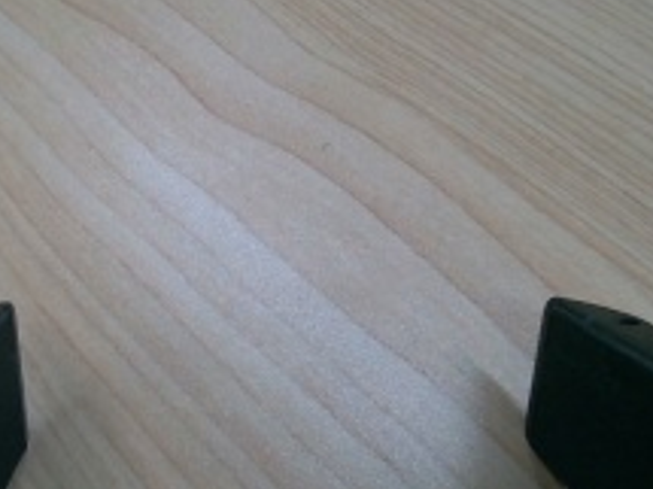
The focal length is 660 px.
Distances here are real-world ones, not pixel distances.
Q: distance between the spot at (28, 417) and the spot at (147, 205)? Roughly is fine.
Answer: ~44 millimetres
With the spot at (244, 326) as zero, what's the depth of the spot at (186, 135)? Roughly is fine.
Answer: ~21 millimetres
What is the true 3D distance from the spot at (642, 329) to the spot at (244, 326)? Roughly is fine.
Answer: ~57 millimetres
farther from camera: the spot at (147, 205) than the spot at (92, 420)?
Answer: Yes
